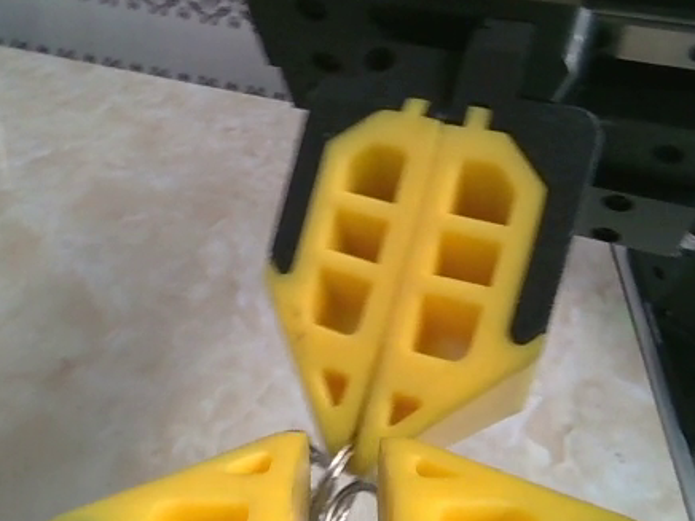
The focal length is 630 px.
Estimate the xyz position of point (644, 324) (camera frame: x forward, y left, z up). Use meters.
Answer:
(0.463, -0.219, -0.047)

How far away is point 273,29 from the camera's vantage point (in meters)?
0.133

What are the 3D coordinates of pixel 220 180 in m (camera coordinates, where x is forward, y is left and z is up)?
(0.529, 0.107, 0.068)

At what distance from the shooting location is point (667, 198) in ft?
0.446

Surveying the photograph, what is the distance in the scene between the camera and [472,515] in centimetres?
7.3

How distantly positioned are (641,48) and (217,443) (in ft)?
0.957

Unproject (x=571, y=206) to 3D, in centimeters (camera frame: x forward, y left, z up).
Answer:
(10.0, -3.6, 0.9)

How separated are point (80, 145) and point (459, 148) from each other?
509 millimetres

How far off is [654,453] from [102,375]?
0.327 m

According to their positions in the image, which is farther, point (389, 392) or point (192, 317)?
point (192, 317)

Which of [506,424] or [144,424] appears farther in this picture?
[506,424]

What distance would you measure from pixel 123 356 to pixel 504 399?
0.313 metres

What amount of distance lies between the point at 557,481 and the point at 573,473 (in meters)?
0.012

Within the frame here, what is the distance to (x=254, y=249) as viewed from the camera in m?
0.466

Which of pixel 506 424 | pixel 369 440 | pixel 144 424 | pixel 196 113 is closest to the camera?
pixel 369 440

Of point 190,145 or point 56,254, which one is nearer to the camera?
point 56,254

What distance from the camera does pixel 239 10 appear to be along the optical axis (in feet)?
2.240

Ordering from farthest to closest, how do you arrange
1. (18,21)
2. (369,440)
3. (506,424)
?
(18,21) → (506,424) → (369,440)

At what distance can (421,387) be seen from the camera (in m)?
0.104

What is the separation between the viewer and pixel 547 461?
14.20 inches

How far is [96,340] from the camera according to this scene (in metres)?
0.381

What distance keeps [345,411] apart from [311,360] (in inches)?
0.41

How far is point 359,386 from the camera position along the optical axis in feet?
0.351
